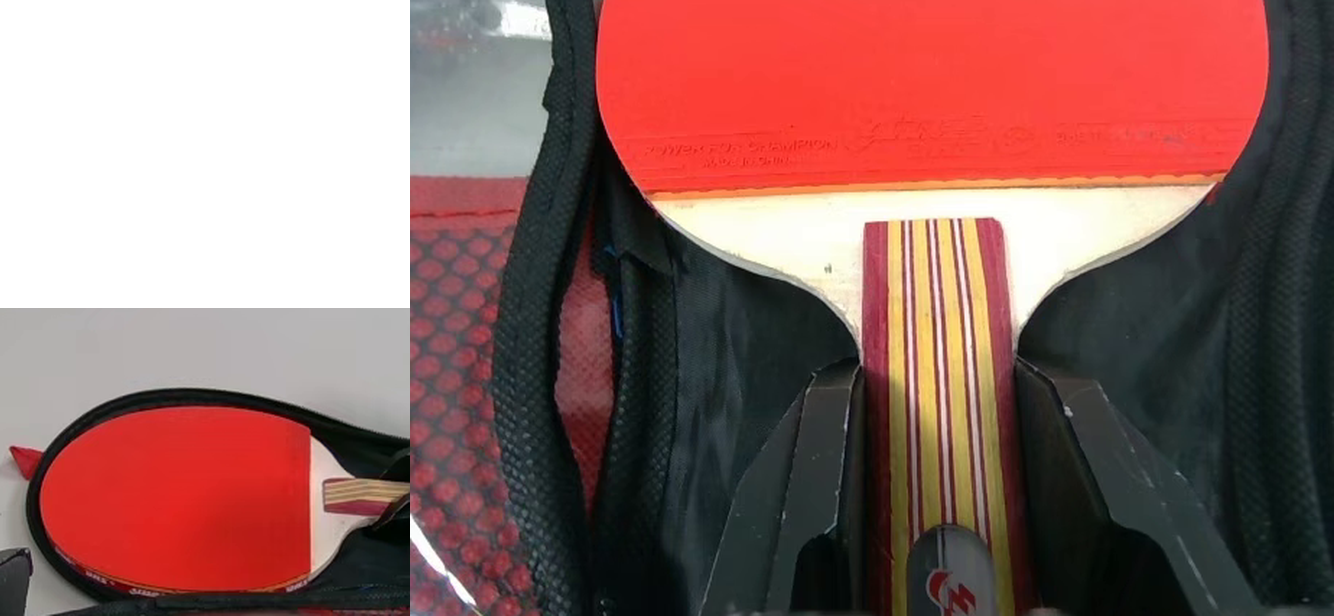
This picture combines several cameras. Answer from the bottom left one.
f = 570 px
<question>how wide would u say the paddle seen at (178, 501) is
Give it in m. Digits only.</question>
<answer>0.182</answer>
